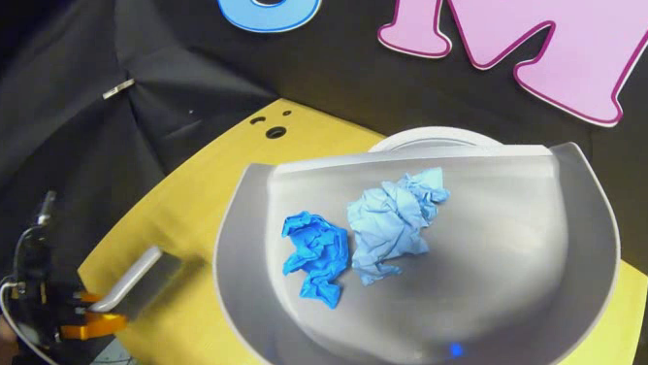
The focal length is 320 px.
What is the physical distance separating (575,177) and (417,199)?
0.085 meters

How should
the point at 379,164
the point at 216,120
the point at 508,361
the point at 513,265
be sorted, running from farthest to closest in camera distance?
the point at 216,120
the point at 379,164
the point at 513,265
the point at 508,361

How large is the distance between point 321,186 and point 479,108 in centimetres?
32.2

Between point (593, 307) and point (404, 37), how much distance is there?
1.342 ft

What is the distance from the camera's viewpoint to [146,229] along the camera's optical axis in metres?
0.643

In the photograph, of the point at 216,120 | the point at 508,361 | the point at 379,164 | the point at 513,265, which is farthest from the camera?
the point at 216,120

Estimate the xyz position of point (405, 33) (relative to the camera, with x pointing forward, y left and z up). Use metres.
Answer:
(0.365, -0.089, 0.233)

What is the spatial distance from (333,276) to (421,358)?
0.063 metres

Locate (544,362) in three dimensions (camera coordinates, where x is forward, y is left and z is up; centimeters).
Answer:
(6.9, -7.4, -6.9)

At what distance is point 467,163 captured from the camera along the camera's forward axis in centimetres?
15.2

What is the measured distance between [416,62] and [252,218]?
353mm

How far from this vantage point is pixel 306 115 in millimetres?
815

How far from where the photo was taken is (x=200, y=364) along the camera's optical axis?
417mm

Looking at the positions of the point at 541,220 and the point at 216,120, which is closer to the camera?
the point at 541,220

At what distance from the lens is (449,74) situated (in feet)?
1.244

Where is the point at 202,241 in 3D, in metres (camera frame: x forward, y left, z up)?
(0.588, 0.252, -0.118)

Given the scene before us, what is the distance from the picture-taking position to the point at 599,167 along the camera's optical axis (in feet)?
0.939

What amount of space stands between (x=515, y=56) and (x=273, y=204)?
1.056ft

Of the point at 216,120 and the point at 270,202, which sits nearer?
the point at 270,202

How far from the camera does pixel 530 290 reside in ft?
0.356

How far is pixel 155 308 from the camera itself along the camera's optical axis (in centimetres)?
51.3

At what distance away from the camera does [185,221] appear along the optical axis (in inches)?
24.83

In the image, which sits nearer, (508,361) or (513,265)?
(508,361)
